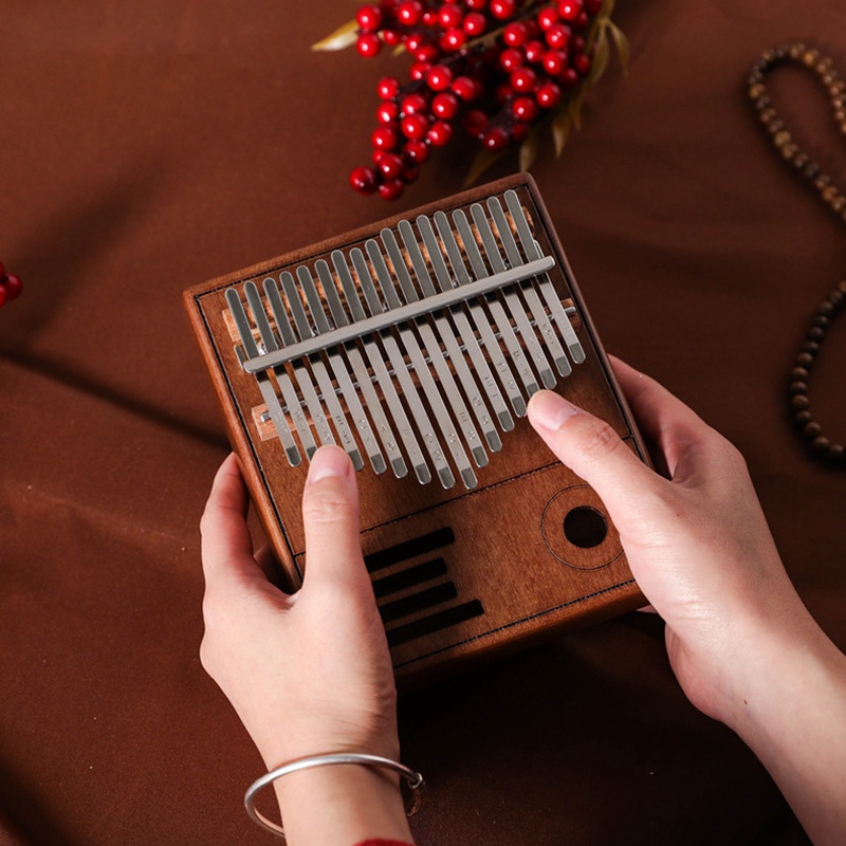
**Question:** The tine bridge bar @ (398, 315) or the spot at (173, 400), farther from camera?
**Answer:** The spot at (173, 400).

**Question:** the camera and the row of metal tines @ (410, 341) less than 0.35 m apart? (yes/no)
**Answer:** No.

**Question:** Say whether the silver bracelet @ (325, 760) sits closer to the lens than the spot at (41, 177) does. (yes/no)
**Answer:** Yes.

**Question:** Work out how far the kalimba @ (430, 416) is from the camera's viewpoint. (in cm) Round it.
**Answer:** 53 cm.

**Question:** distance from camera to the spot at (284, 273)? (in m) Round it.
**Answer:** 0.51 m.

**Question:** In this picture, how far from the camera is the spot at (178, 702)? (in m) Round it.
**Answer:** 0.55 m.

